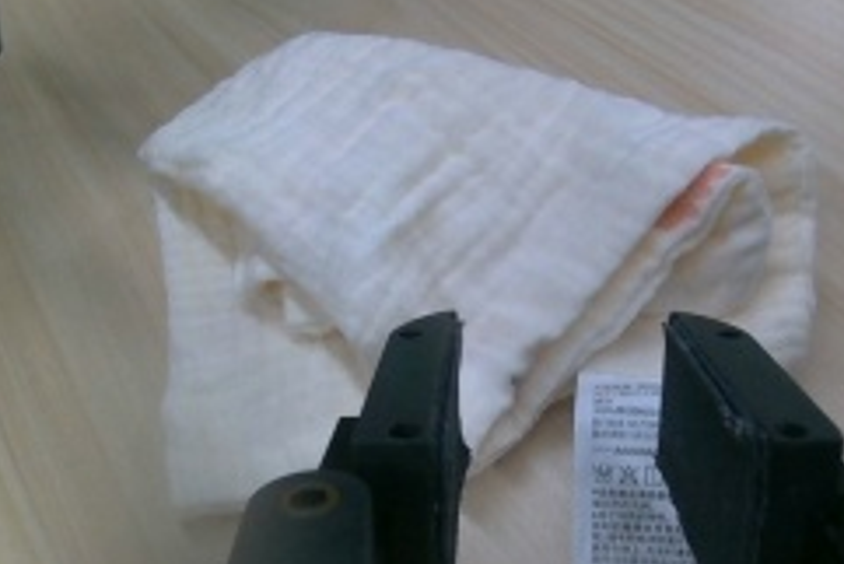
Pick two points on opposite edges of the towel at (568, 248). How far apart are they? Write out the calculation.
Real size: about 16.8 cm
Edges: (166, 281), (811, 229)
Size in the image = sqrt((811 - 166)^2 + (281 - 229)^2) = 647 px
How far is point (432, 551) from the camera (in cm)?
7.3
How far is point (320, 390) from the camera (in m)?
0.183
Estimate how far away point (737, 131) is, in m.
0.152
